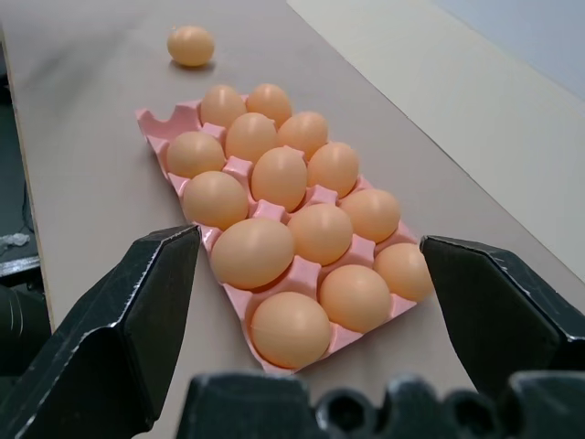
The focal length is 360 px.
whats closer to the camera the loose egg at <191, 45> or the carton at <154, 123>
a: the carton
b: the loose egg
a
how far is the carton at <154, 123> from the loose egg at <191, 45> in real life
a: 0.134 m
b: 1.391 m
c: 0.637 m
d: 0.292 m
a
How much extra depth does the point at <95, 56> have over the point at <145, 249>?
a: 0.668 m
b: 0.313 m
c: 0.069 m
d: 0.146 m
b
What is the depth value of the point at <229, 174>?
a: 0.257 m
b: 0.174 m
a
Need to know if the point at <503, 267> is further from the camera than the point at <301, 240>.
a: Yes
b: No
b
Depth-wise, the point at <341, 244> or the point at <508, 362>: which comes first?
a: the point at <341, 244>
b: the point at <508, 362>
b
